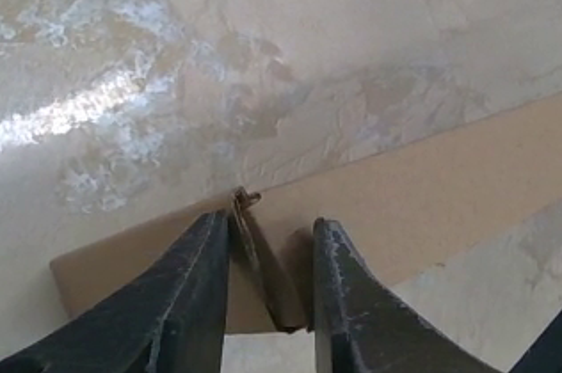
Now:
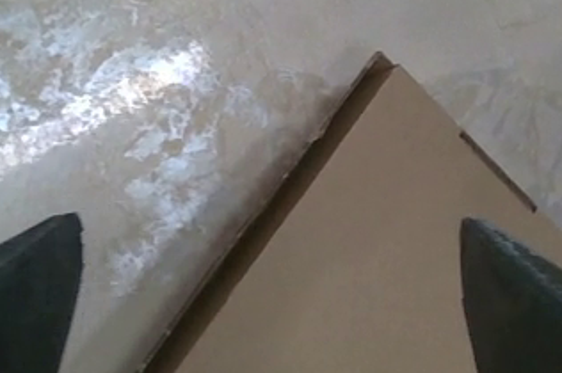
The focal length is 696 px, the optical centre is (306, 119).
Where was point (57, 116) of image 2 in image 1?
[32, 38]
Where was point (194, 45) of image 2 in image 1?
out of view
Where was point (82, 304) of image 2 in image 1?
[37, 214]
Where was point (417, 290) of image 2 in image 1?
hidden
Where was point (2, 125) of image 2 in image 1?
out of view
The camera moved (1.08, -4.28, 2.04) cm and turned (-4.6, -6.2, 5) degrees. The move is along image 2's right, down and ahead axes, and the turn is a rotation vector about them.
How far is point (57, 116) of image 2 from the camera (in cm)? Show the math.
Match in image 1: (32, 38)
Lens distortion: small
Without the rotation = (32, 38) rotated by (4.6, 6.2, -5) degrees = (105, 5)
Shift in y = 5 - 116 = -111 px
Pixels from centre = 5 - 119 = -114 px
Depth = (focal length * move down - pixels from centre * move ahead) / shift = (696 * (-4.28) - (-114) * 2.04) / (-111) = (-2978.88 - (-232.56)) / (-111) = -2746.32 / (-111) = 24.7 cm
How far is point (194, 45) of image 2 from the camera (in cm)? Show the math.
Match in image 1: out of view, so can't triangulate
Estimated depth ~ 27.9 cm
